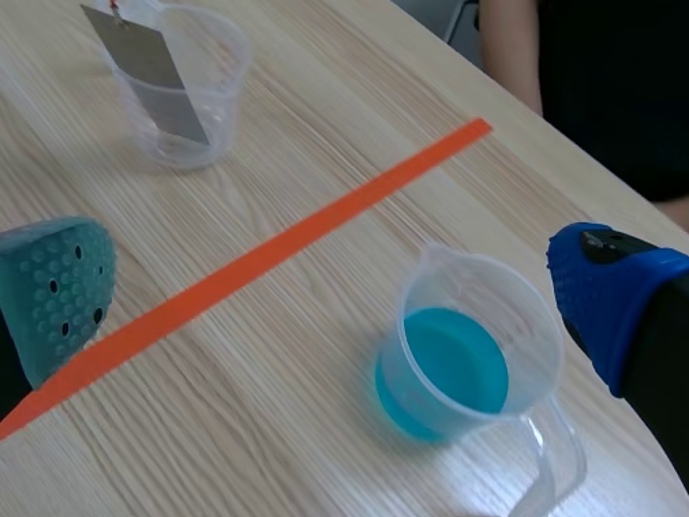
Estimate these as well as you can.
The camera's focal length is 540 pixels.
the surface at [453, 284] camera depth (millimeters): 314
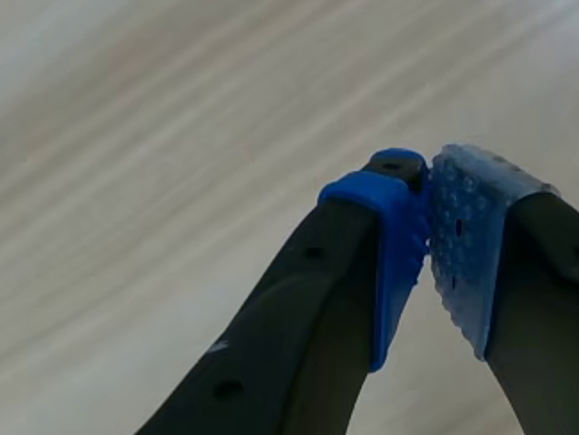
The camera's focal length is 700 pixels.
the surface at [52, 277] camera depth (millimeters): 210
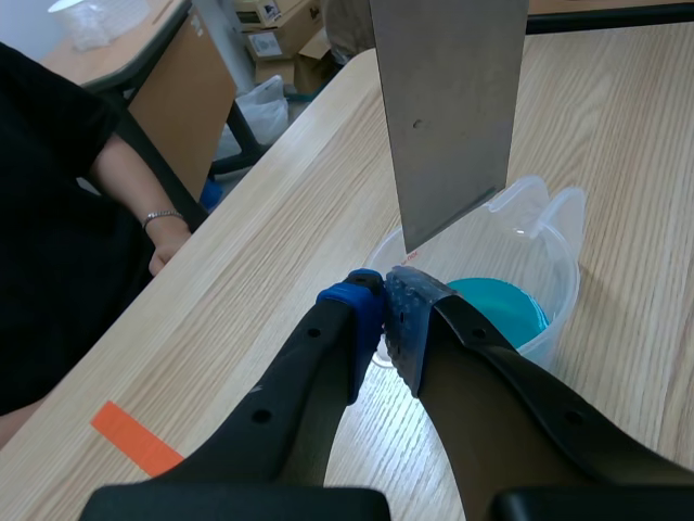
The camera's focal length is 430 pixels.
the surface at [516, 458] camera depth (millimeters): 73
